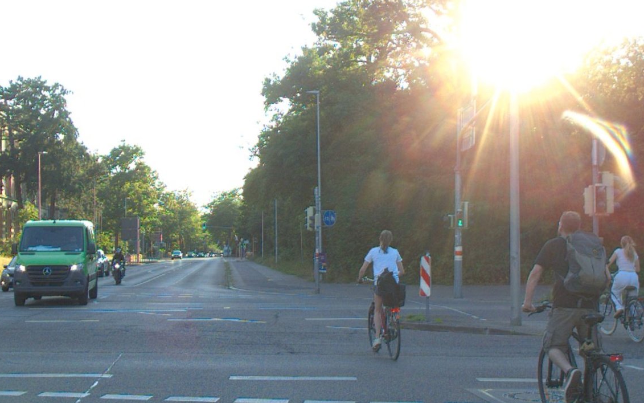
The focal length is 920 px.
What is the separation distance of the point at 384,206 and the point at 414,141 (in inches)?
143

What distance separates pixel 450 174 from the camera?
37.0 m

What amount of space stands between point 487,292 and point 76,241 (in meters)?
15.4

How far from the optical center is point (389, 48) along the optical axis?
1761 inches

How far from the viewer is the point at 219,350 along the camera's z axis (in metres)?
14.0

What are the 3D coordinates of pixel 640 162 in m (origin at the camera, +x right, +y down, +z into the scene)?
(12.54, -1.45, 37.06)

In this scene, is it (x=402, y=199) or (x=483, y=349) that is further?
(x=402, y=199)

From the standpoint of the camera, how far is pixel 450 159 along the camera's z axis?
1566 inches

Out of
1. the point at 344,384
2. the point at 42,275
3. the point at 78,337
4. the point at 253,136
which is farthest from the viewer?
the point at 253,136

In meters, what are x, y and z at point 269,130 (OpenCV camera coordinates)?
(-2.94, -3.75, 51.64)

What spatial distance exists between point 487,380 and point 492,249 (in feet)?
91.2

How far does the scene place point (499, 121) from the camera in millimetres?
37627

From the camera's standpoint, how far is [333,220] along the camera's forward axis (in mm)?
35888

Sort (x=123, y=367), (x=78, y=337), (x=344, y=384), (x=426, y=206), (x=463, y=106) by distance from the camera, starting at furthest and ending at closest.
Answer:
1. (x=426, y=206)
2. (x=463, y=106)
3. (x=78, y=337)
4. (x=123, y=367)
5. (x=344, y=384)

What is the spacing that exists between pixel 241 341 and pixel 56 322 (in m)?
5.28

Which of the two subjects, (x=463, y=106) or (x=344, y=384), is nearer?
(x=344, y=384)

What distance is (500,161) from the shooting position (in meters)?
36.5

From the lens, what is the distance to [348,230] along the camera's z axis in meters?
42.8

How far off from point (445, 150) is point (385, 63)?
18.9ft

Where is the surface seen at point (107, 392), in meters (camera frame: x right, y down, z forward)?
(-2.34, 1.98, 9.85)

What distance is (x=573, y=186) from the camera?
38137 mm

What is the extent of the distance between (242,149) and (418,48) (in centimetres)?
1031

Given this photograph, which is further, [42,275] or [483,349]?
[42,275]
